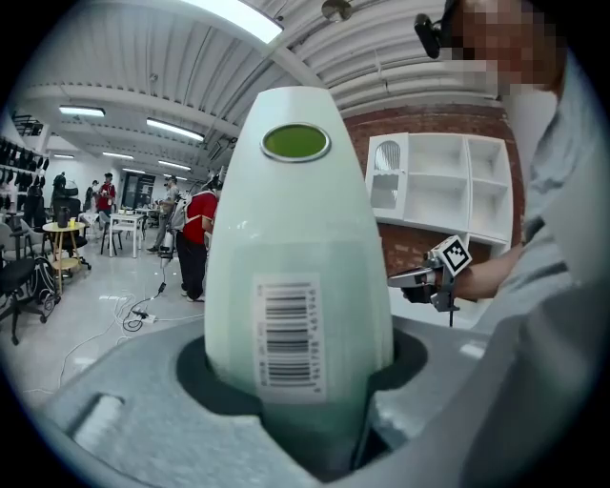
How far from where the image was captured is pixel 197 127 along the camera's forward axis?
2247mm

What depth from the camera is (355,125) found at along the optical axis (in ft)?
4.526

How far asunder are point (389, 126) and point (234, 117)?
2.683 meters

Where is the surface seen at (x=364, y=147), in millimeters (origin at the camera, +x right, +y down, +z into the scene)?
(621, -1010, 1318)

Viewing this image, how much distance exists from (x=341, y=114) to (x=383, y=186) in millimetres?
1271

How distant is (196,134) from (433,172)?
3702 millimetres

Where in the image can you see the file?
(297,238)

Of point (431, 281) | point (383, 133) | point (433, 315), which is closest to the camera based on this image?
point (431, 281)

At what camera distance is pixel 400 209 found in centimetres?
82.1

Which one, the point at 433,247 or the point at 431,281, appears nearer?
the point at 431,281

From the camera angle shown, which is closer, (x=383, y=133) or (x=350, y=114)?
(x=383, y=133)

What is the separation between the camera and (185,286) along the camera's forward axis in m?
1.442

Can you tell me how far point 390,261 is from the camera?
1132mm

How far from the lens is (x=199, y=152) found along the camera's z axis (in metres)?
3.478

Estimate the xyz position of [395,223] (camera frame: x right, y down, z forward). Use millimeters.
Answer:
(697, -141, 1024)

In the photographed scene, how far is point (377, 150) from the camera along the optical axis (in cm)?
92.7

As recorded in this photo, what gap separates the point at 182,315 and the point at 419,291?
1.890 m

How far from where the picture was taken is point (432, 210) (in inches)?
34.45
